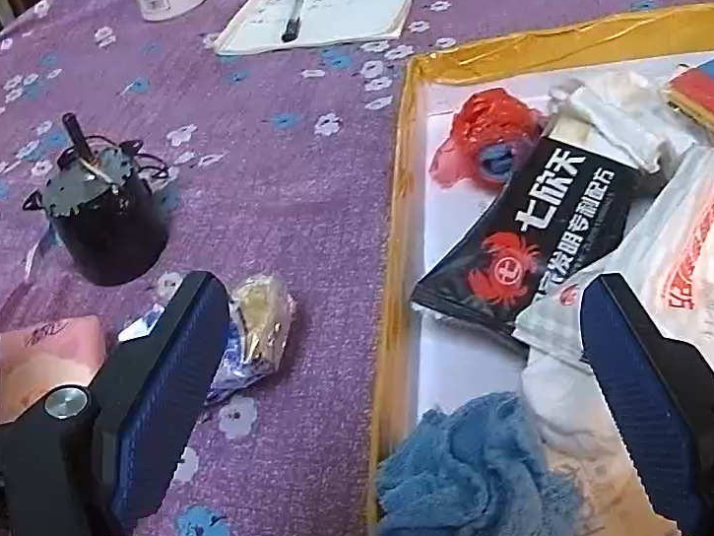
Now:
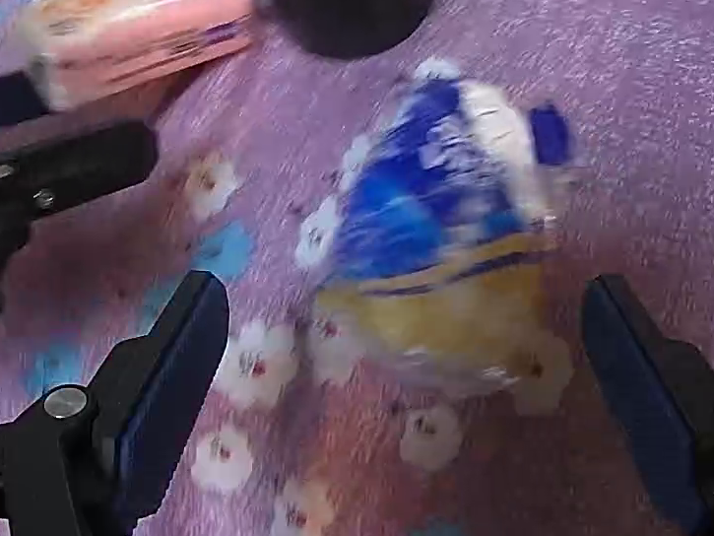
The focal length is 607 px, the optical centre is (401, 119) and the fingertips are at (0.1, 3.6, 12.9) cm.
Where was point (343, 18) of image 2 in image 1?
[111, 259]
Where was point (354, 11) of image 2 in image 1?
[115, 253]
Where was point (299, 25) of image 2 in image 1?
[89, 269]
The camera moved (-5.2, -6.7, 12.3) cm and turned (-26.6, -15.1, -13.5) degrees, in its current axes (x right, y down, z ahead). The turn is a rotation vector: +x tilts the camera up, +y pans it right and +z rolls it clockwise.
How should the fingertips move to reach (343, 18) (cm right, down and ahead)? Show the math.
Same point in image 1: (111, 259)
Lens distortion: too large to triangulate
Depth ≈ 19.5 cm
Right of the camera = (x - centre x) × depth / focal length = (343 - 401) × 19.5 / 607 = -1.9 cm
Down from the camera = (y - centre y) × depth / focal length = (18 - 119) × 19.5 / 607 = -3.2 cm
From the fingertips = (right, down, depth) - fingertips = (-1.9, -3.2, 19.5) - (0.1, 3.6, 12.9) = (-2.0, -6.8, 6.6) cm
Between the fingers? no
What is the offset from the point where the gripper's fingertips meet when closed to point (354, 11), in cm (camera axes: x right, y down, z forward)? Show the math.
Same point in image 1: (115, 253)
Lens distortion: too large to triangulate
Depth ≈ 19.3 cm
Right of the camera = (x - centre x) × depth / focal length = (354 - 401) × 19.3 / 607 = -1.5 cm
Down from the camera = (y - centre y) × depth / focal length = (11 - 119) × 19.3 / 607 = -3.4 cm
From the fingertips = (right, down, depth) - fingertips = (-1.5, -3.4, 19.3) - (0.1, 3.6, 12.9) = (-1.6, -7.0, 6.4) cm
Between the fingers? no
